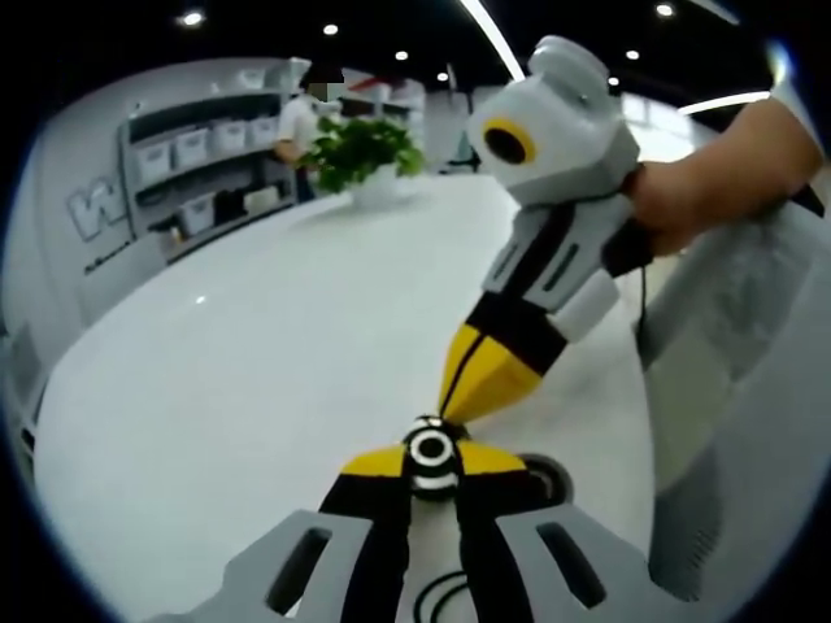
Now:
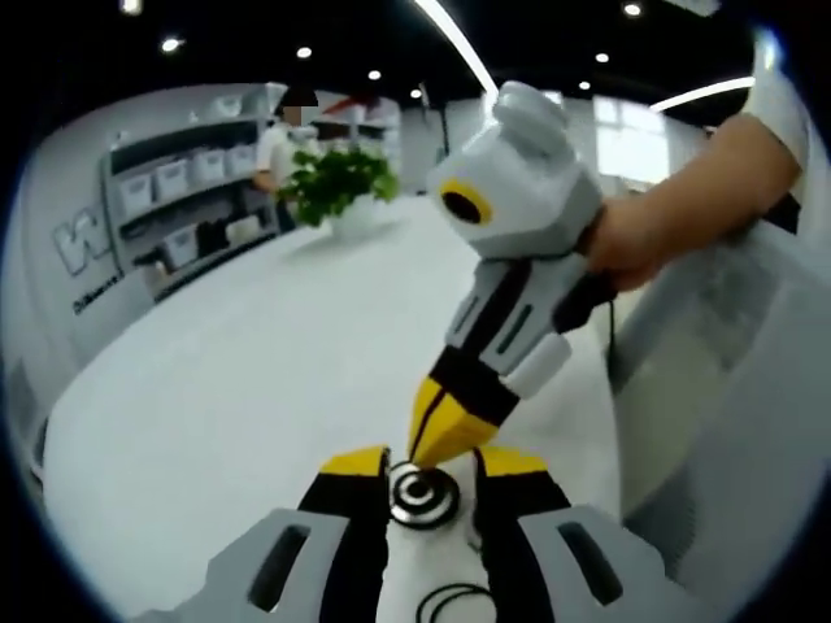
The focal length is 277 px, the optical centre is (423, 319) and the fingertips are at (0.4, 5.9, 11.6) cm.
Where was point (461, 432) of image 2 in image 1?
[502, 380]
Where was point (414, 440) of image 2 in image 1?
[446, 394]
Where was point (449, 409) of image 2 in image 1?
[490, 353]
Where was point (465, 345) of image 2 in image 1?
[506, 289]
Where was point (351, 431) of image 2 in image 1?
[371, 403]
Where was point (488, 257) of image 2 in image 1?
[529, 204]
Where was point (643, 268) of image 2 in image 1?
[678, 232]
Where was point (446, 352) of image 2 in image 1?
[483, 299]
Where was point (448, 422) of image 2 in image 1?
[487, 368]
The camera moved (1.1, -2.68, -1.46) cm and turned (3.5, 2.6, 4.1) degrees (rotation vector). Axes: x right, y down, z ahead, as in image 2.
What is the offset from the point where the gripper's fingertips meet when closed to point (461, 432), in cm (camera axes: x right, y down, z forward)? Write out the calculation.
Match in image 1: (502, 380)
Lens distortion: too large to triangulate
Estimated depth ≈ 12.1 cm
Right of the camera ≈ 1.8 cm
Down from the camera ≈ 5.3 cm
Offset = (right, down, depth) - fingertips = (1.8, 5.3, 12.1) - (0.4, 5.9, 11.6) = (1.4, -0.6, 0.5) cm
Between the fingers? maybe
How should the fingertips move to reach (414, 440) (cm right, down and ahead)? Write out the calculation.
Match in image 1: (446, 394)
Lens distortion: too large to triangulate
Estimated depth ≈ 14.2 cm
Right of the camera ≈ -0.5 cm
Down from the camera ≈ 6.7 cm
Offset = (right, down, depth) - fingertips = (-0.5, 6.7, 14.2) - (0.4, 5.9, 11.6) = (-0.9, 0.8, 2.6) cm
Between the fingers? no
